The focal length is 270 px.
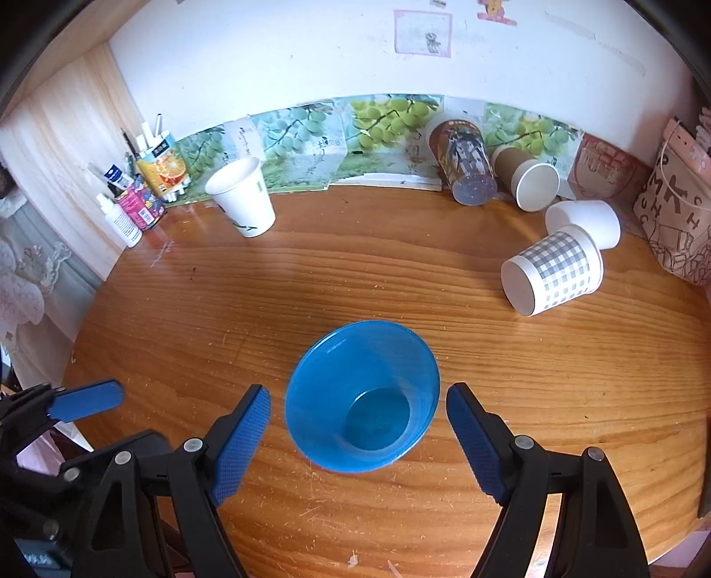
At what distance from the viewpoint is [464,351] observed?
8.55 inches

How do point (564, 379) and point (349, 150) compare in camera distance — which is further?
point (349, 150)

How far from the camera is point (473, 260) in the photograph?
0.261 meters

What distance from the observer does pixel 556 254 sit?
0.181 metres

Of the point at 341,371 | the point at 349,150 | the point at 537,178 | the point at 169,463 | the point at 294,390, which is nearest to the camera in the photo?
the point at 169,463

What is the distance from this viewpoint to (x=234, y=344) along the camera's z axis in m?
0.250

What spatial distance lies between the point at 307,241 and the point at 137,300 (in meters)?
0.277

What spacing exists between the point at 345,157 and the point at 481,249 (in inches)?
10.54

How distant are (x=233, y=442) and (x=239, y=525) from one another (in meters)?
0.171

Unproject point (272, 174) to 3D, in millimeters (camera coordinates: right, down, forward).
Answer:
(-145, -230, 399)

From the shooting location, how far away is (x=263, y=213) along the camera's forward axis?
30.3 centimetres

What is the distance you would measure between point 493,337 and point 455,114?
0.310 m

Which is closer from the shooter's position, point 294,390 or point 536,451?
point 536,451

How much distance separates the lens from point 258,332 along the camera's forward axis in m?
0.253

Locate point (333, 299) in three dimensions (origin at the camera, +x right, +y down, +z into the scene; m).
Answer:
(-0.024, -0.013, 0.260)

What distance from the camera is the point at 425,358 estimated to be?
12.3cm

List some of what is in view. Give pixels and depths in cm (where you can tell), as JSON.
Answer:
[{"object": "blue plastic cup", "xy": [363, 394], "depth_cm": 20.8}, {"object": "brown cup", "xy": [529, 177], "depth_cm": 24.5}, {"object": "bag", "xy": [677, 222]}, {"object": "carton", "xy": [142, 195], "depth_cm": 35.9}, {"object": "printed cup", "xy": [464, 162], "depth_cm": 25.9}, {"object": "white paper cup", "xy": [242, 202], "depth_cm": 27.1}]

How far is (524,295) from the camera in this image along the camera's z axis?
0.200 m
